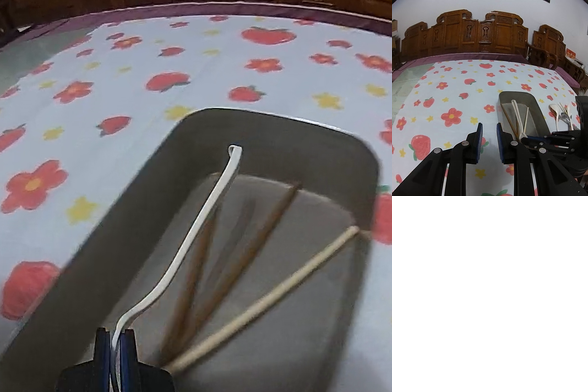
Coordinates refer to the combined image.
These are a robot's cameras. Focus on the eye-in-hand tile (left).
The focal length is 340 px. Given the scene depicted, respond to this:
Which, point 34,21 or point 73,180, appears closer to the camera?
point 73,180

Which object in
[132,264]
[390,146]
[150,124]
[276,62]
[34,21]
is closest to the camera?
[132,264]

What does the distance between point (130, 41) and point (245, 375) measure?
534 millimetres

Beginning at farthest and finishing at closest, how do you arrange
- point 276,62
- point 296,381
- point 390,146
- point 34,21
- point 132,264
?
point 34,21 → point 276,62 → point 390,146 → point 132,264 → point 296,381

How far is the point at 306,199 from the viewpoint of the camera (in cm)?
22.0

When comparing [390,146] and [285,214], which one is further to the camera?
[390,146]

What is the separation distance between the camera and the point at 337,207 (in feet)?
0.69

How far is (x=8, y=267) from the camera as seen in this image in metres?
0.21

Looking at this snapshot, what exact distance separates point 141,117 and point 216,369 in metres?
0.25

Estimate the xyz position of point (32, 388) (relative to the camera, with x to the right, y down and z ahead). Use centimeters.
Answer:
(-7.2, 8.8, 12.4)

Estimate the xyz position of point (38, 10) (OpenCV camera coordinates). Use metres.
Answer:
(-0.732, -1.016, 1.451)

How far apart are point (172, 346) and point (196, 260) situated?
5.4 centimetres

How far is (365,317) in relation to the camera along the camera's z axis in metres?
0.16

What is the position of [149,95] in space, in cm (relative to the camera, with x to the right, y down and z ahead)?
(-4.7, -11.1, 36.2)

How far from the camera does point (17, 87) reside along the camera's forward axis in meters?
0.49

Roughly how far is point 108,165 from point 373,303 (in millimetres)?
225

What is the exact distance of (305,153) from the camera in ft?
0.68

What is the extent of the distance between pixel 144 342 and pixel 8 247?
0.14 meters

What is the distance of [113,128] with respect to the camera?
32.4cm

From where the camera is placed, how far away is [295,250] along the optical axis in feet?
0.64

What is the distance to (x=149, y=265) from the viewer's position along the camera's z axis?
0.20m

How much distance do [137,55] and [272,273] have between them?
0.40m

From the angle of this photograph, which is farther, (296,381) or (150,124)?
(150,124)
